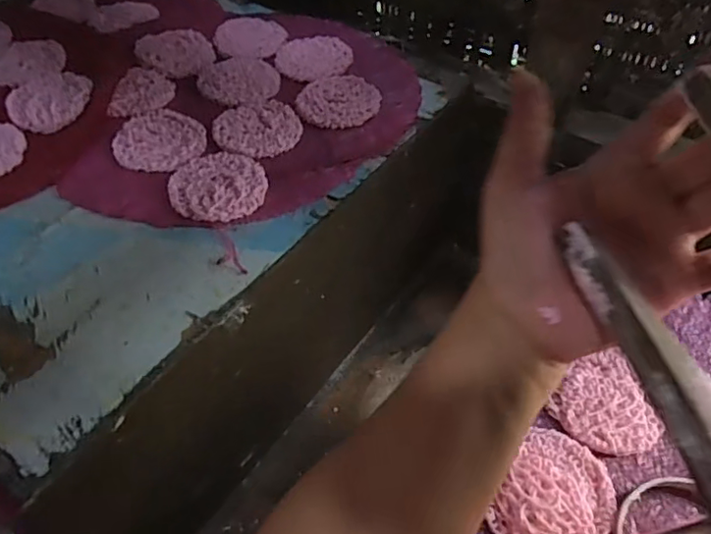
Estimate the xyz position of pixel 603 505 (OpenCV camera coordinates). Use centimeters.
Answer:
(14.7, 14.1, 34.1)

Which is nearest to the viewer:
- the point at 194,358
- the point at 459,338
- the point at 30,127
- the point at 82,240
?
the point at 459,338

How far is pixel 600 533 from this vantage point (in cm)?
33.0

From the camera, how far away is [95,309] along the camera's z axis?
0.40 m

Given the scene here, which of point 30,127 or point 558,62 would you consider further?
point 558,62

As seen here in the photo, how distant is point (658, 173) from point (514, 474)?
19.4 cm

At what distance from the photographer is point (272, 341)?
474mm

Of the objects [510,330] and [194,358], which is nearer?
[510,330]

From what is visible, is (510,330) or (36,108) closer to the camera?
(510,330)

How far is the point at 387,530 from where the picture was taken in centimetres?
22.8

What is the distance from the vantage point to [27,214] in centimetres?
45.3

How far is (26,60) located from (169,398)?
40.5 cm

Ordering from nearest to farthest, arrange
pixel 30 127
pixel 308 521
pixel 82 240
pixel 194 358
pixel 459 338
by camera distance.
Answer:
pixel 308 521 < pixel 459 338 < pixel 194 358 < pixel 82 240 < pixel 30 127

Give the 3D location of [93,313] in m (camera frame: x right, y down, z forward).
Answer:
(-0.180, 0.032, 0.397)

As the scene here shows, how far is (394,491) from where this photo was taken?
0.23 m

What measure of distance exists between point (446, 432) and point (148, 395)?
205mm

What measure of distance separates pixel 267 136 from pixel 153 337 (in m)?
0.22

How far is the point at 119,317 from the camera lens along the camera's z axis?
0.39 meters

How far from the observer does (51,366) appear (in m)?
0.37

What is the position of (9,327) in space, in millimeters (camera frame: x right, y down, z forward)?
(-233, 41, 389)

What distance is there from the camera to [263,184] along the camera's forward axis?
1.571ft

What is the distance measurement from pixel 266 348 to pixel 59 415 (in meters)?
0.17

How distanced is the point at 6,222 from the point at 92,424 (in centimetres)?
20.0
